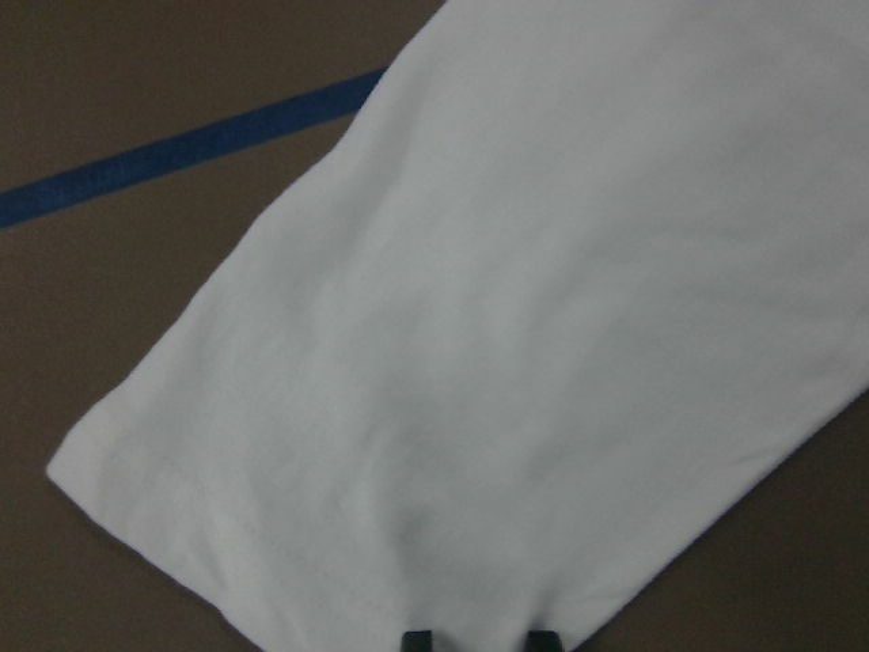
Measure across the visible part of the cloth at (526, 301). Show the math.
Physical size ~ 13.8 cm
Edges: (341, 139), (744, 492)
Size in the image = sqrt((744 - 341)**2 + (492 - 139)**2) = 536 px
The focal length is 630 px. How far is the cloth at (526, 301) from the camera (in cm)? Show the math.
Distance = focal length * physical size / size in the image = 630 * 13.8 / 536 = 16.2 cm
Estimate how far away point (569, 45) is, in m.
0.17
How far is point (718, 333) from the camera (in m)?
0.16
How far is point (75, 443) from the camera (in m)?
0.16
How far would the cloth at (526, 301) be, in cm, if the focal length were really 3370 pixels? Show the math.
Distance = focal length * physical size / size in the image = 3370 * 13.8 / 536 = 86.8 cm
